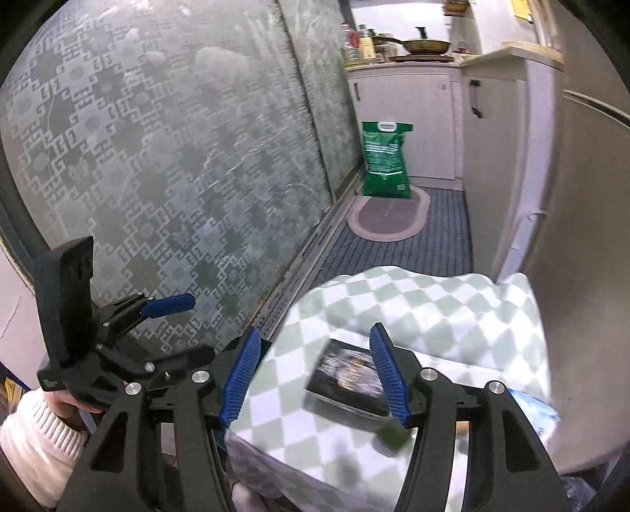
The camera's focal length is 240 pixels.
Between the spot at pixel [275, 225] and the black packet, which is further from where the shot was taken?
spot at pixel [275, 225]
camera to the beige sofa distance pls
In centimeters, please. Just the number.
no beige sofa in view
